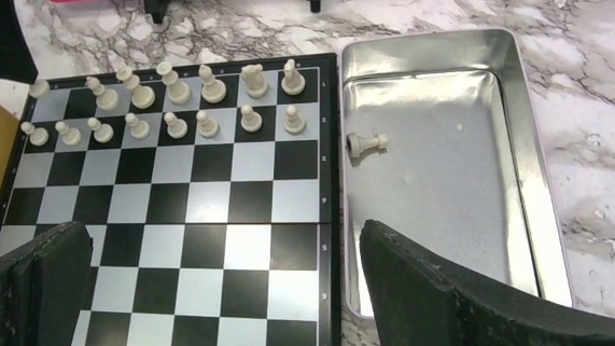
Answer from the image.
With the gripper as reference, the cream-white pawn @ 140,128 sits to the left.
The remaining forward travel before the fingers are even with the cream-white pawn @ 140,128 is 18.7 centimetres.
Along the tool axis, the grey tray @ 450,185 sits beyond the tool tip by 11.7 centimetres.
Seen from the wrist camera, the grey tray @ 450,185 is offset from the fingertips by 15.1 centimetres right.
